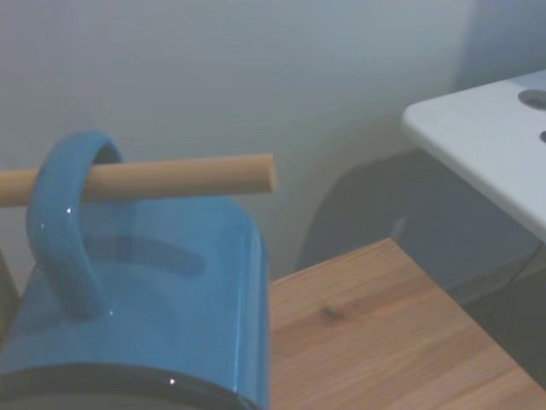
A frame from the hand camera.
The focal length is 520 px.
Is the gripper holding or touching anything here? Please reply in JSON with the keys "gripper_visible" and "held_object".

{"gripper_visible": false, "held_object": null}

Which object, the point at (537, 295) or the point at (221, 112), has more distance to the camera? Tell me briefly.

The point at (537, 295), by depth.

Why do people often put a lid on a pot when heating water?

A lid traps heat and steam, so the water boils sooner and uses less energy.

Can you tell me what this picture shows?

A glossy blue object with a looped handle has a wooden rod passing through the loop, with a wooden surface, a white board with holes and a pale wall around it.

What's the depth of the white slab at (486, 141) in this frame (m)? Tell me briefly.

About 0.66 meters from the camera.

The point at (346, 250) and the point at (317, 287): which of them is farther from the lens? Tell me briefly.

Farther: the point at (346, 250)

